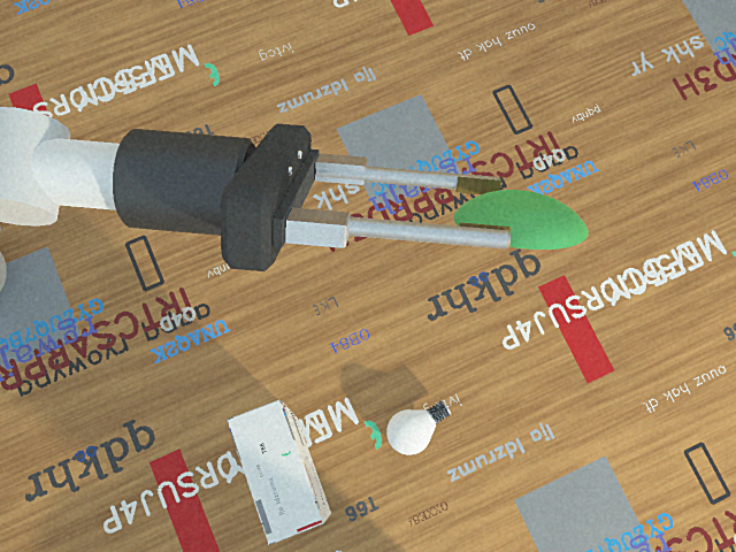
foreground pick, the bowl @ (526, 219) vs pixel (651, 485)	The bowl @ (526, 219).
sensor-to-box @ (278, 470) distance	549 mm.
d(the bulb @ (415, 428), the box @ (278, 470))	171 mm.
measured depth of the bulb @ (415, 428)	688 mm.
